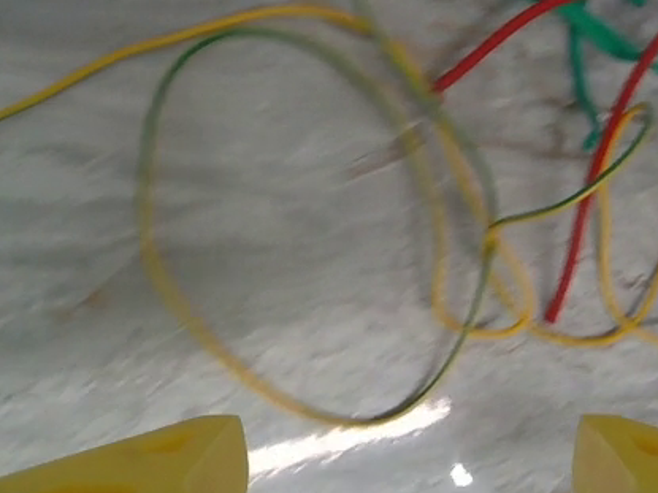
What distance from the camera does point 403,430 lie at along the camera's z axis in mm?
168

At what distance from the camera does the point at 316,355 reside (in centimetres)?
15.9

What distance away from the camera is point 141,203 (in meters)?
0.145

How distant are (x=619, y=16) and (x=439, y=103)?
6.7 centimetres

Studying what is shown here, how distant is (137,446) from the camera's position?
0.084 meters

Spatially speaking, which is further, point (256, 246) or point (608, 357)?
point (608, 357)

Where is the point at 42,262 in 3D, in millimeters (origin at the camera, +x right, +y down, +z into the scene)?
(-61, 3, 141)

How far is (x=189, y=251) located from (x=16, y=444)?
54 mm

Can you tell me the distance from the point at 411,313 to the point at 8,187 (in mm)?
98

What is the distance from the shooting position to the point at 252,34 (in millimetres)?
147

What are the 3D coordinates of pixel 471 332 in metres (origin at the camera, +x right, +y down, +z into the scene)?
(0.039, 0.023, 0.169)

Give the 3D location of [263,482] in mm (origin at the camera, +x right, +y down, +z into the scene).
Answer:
(-16, 58, 159)

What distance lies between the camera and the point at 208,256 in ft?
0.491

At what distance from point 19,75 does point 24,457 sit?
0.082m

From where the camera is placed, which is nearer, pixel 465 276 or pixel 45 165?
pixel 45 165

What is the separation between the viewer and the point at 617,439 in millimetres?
78

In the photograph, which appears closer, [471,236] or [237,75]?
[237,75]

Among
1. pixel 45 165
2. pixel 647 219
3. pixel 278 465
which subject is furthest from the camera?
pixel 647 219

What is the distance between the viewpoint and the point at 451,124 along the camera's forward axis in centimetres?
16.3

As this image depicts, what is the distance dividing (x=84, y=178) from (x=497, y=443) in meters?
0.128

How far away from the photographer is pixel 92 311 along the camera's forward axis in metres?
0.144

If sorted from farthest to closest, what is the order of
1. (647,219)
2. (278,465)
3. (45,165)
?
(647,219) > (278,465) > (45,165)

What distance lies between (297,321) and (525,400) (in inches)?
2.87
